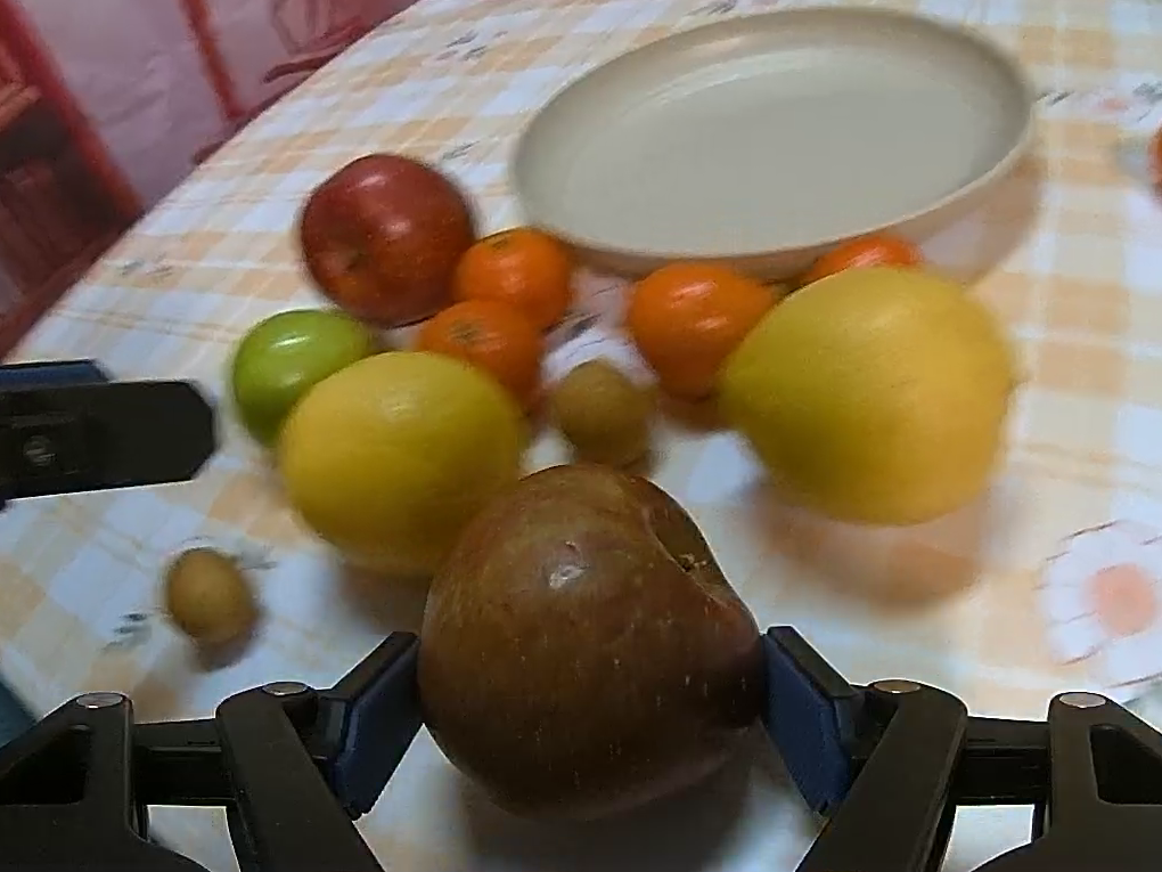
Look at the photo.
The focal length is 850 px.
In the comparison between the brownish-red fruit at <589, 667> and the apple at <387, 229>, the closer to the camera is the brownish-red fruit.
To fit around the brownish-red fruit at <589, 667>, the fingers should spread 5.2cm.
Of the plate at <754, 143> and the smaller kiwi at <603, 409>, the more distant from the viewpoint is the plate.
